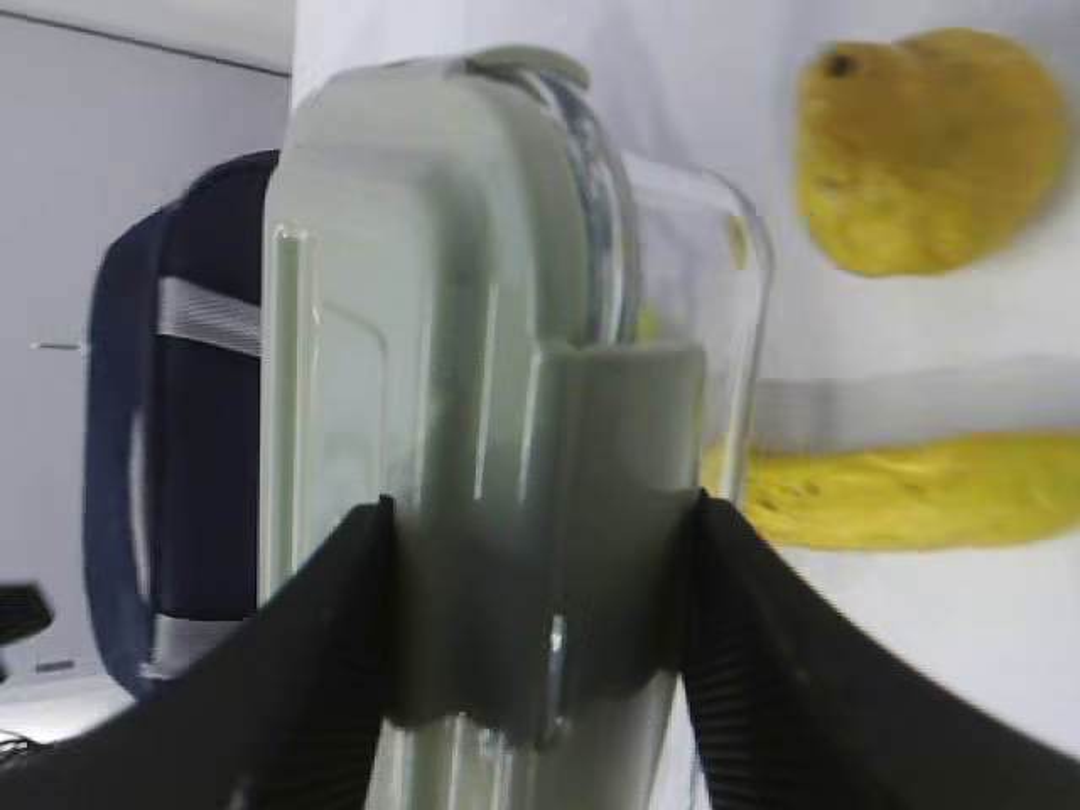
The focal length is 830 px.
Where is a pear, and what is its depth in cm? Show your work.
Position in the image: (928, 152)
Endpoints: (928, 33), (936, 274)
Size in the image = sqrt((936 - 928)**2 + (274 - 33)**2) = 241 px
True size ~ 6.5 cm
Distance = focal length * true size / size in the image = 830 * 6.5 / 241 = 22.4 cm
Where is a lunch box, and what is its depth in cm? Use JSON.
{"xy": [488, 422], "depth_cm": 9.8}
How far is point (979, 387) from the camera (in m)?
0.261
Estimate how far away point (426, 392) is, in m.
0.101
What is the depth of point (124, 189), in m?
1.021
